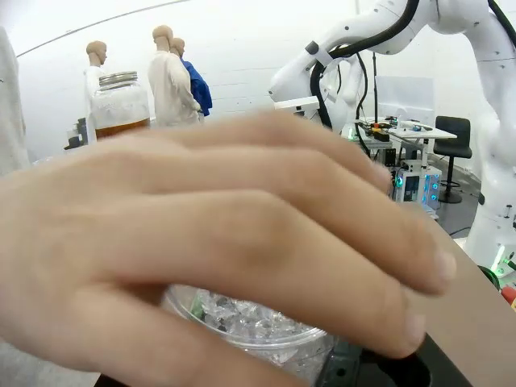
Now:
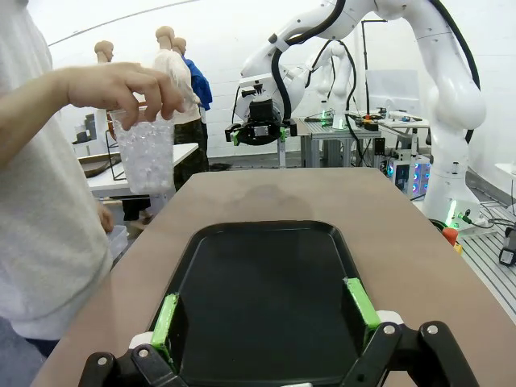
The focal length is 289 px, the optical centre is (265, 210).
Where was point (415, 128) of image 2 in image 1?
[427, 139]
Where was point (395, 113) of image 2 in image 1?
[406, 122]
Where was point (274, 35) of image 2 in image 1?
[314, 44]
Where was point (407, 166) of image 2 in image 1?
[417, 177]
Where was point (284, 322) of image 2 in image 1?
out of view
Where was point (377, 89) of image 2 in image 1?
[388, 97]
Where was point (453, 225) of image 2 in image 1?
[499, 271]
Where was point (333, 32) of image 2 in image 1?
[389, 46]
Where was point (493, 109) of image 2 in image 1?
hidden
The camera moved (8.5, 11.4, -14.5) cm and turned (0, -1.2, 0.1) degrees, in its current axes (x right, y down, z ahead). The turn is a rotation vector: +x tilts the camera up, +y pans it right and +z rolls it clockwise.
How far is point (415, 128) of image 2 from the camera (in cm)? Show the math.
Same point in image 1: (427, 139)
Lens distortion: too large to triangulate
Depth ≈ 227.8 cm
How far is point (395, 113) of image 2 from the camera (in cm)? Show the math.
Same point in image 1: (406, 122)
Lens distortion: too large to triangulate
Depth ≈ 236.0 cm
